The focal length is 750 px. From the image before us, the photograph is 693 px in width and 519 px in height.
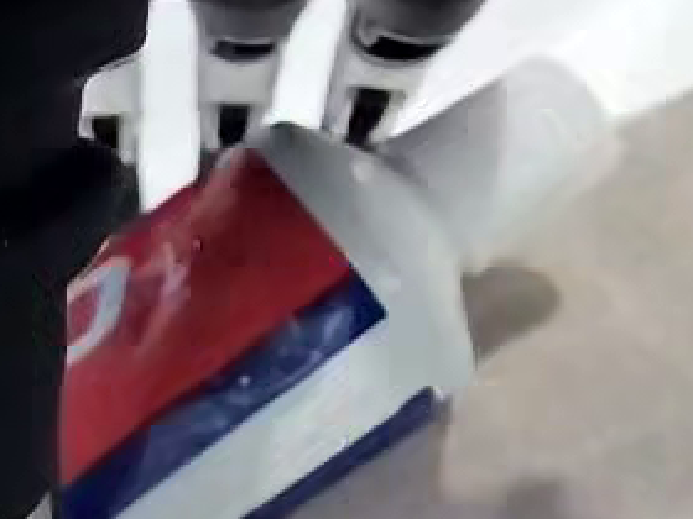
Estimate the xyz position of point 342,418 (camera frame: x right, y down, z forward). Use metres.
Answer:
(-0.001, 0.019, 0.094)

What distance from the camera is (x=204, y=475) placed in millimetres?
91

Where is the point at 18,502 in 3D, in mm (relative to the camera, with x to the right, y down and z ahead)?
(-27, 21, 58)

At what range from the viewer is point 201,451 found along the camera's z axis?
9.1cm

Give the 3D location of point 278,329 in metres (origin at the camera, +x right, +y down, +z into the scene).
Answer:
(-0.008, 0.009, 0.092)

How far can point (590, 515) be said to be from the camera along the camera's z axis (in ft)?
0.320

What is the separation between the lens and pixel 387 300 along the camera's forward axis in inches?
3.78

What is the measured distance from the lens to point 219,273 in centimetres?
9.6

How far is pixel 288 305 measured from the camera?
9.3 cm

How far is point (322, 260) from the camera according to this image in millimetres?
95

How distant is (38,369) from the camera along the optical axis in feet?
0.184

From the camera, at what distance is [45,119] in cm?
4.9
